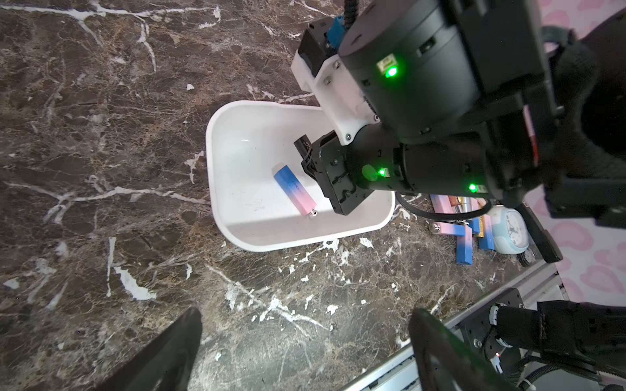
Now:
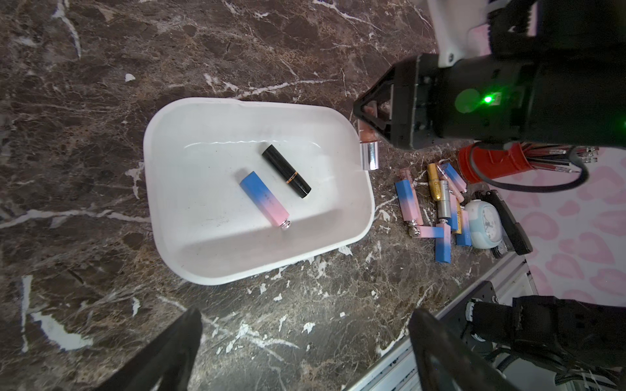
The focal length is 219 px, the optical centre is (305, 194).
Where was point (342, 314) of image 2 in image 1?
[363, 301]
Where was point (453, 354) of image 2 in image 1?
on the gripper
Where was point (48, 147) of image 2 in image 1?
[130, 139]
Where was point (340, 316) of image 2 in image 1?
[362, 303]
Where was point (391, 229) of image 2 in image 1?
[410, 227]
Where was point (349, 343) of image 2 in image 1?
[369, 329]
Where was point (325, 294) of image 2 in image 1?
[347, 281]
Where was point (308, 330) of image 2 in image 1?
[331, 312]
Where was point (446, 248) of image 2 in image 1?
[467, 248]
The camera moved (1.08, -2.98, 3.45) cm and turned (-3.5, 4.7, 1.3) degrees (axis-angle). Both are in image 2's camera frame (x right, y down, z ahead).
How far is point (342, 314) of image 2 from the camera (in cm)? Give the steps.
In image 1: (363, 301)
Lens distortion: small, but non-square pixels can throw off triangulation
Depth by eye ≈ 31.0 cm
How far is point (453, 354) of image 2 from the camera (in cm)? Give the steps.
In image 1: it moves with the camera, so can't triangulate
Depth by eye ≈ 6.9 cm
